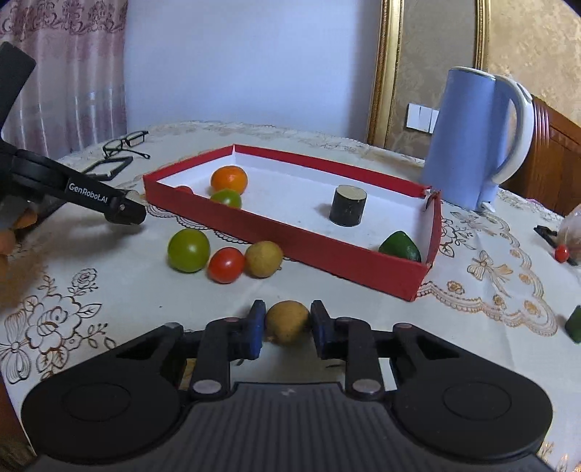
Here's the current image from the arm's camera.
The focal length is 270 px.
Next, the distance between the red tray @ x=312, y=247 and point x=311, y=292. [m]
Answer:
It comes to 0.035 metres.
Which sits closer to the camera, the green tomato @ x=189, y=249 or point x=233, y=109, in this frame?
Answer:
Pretty sure it's the green tomato @ x=189, y=249.
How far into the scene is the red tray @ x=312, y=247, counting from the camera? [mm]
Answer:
Maybe 209 millimetres.
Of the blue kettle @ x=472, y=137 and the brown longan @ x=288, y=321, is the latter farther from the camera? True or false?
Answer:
false
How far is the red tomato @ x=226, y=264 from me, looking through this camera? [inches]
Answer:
Estimated at 7.5 inches.
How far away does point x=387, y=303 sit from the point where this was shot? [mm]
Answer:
Roughly 191 millimetres from the viewpoint.
